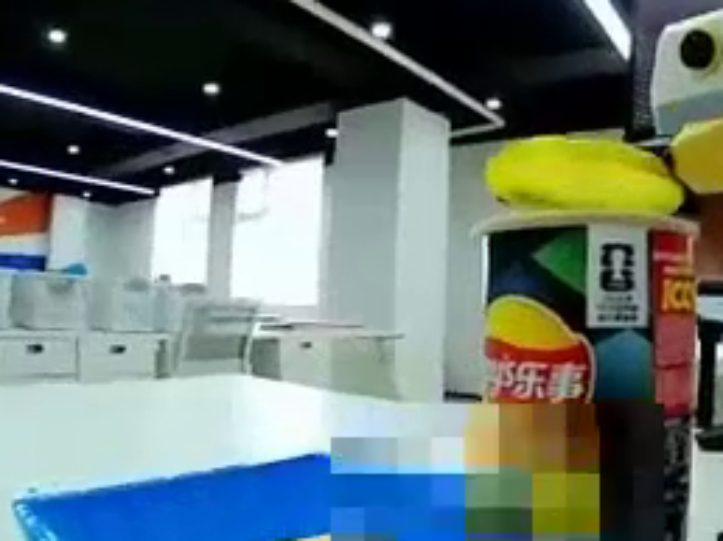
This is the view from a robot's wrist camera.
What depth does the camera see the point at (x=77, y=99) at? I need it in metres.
5.020
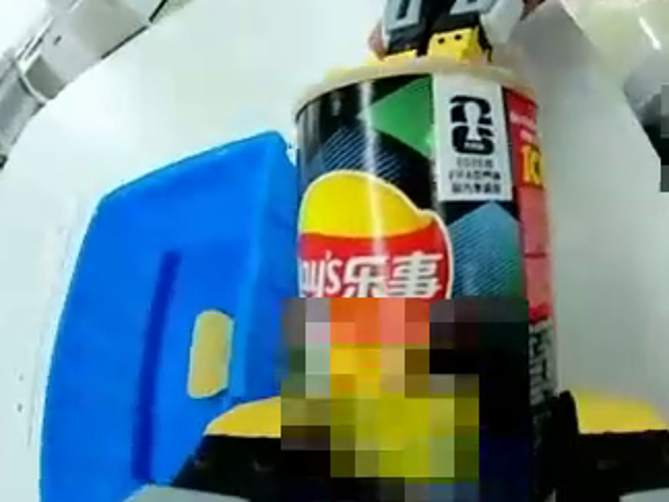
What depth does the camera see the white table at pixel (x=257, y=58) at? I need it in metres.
0.437
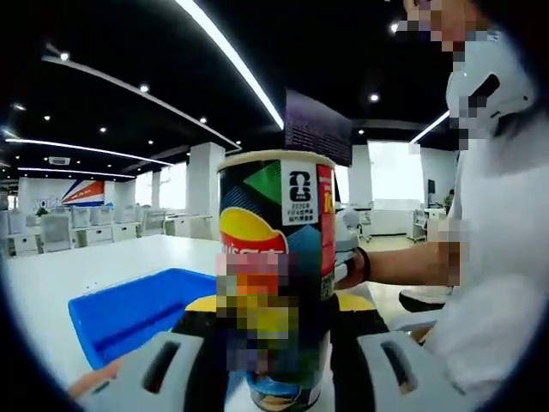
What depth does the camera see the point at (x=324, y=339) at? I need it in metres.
0.076
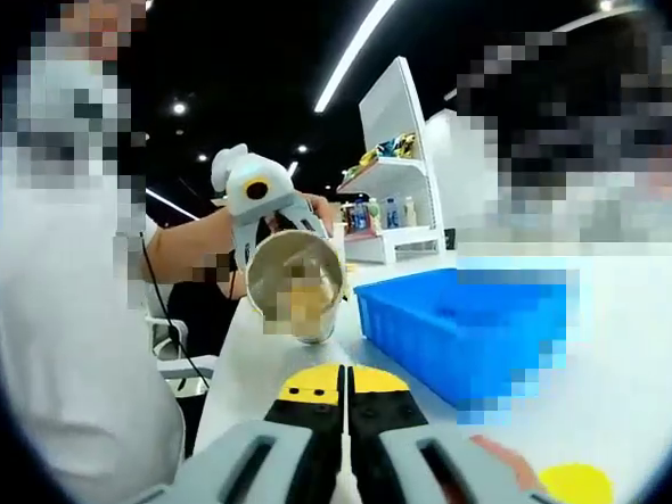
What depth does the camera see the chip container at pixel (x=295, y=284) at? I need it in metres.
0.154
